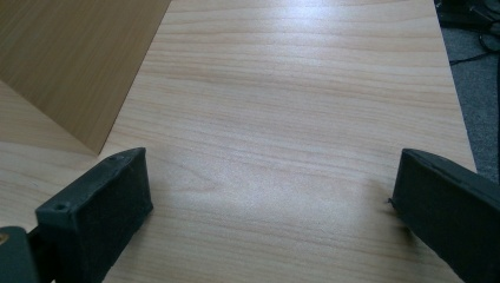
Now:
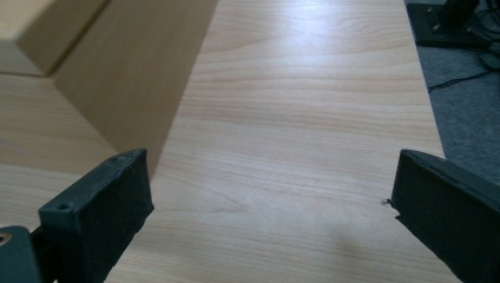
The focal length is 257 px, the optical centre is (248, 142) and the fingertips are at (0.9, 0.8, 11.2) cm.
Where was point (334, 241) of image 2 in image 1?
[328, 229]
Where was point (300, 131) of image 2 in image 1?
[290, 94]
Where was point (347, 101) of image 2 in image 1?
[349, 61]
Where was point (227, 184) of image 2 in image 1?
[196, 157]
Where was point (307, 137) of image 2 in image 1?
[299, 102]
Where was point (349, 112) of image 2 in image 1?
[352, 74]
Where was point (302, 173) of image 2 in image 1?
[291, 145]
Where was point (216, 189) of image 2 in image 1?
[183, 162]
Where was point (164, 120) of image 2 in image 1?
[124, 81]
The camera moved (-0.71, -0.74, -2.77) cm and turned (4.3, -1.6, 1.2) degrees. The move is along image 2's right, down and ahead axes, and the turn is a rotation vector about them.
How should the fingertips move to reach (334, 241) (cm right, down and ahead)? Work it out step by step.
Same point in image 1: (328, 229)
Lens distortion: small
Without the rotation = (328, 229) rotated by (-4.3, 1.6, -1.2) degrees = (340, 250)
Disparity in y = 250 - 241 = 9 px, too small to triangulate
Depth ≈ 11.8 cm
Right of the camera = (x - centre x) * depth / focal length = (334 - 248) * 11.8 / 257 = 3.9 cm
Down from the camera = (y - centre y) * depth / focal length = (241 - 142) * 11.8 / 257 = 4.5 cm
Offset = (right, down, depth) - fingertips = (3.9, 4.5, 11.8) - (0.9, 0.8, 11.2) = (3.0, 3.7, 0.6) cm
Between the fingers? no
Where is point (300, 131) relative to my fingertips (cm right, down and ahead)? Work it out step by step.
Same point in image 1: (290, 94)
Lens distortion: small
Without the rotation = (290, 94) rotated by (-4.3, 1.6, -1.2) degrees = (296, 113)
Disparity in y = 113 - 131 = -18 px
Pixels from centre = 113 - 142 = -29 px
Depth = (focal length * move down - pixels from centre * move ahead) / disparity = (257 * (-0.74) - (-29) * (-2.77)) / (-18) = (-190.18 - 80.33) / (-18) = -270.51 / (-18) = 15.0 cm
Right of the camera = (x - centre x) * depth / focal length = (300 - 248) * 15.0 / 257 = 3.0 cm
Down from the camera = (y - centre y) * depth / focal length = (131 - 142) * 15.0 / 257 = -0.6 cm
Offset = (right, down, depth) - fingertips = (3.0, -0.6, 15.0) - (0.9, 0.8, 11.2) = (2.1, -1.4, 3.8) cm
Between the fingers? no
